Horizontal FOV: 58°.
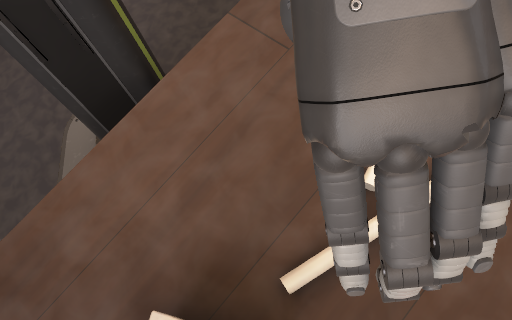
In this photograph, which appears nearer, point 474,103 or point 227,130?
point 474,103

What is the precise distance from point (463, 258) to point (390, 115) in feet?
0.195

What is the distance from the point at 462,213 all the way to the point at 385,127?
0.125 ft

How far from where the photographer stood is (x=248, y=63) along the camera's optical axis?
568 mm

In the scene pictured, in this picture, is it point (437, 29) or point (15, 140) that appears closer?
point (437, 29)

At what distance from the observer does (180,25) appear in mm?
1628

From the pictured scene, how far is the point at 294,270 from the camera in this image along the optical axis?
0.445 meters

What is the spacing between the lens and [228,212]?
495 mm

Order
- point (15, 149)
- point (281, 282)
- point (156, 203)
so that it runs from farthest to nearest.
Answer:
point (15, 149)
point (156, 203)
point (281, 282)

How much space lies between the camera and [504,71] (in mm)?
119

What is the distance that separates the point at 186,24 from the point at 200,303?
133.3 cm

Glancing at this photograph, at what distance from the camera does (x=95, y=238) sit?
19.96 inches

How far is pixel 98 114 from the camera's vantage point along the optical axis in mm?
1036

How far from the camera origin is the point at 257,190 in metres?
0.499

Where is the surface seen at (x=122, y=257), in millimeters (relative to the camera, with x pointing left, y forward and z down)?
(142, 493, 104)

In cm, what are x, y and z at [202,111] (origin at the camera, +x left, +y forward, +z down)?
(6.4, 55.1, -5.8)

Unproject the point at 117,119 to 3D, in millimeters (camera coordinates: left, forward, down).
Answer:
(318, 1062, -93)

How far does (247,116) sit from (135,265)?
0.677ft

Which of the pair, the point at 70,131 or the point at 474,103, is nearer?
the point at 474,103

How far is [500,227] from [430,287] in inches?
1.49

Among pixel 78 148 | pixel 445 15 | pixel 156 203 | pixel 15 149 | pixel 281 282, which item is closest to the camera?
pixel 445 15

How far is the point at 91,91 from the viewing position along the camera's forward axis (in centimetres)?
95.2

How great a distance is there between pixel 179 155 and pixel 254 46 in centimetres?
16.8
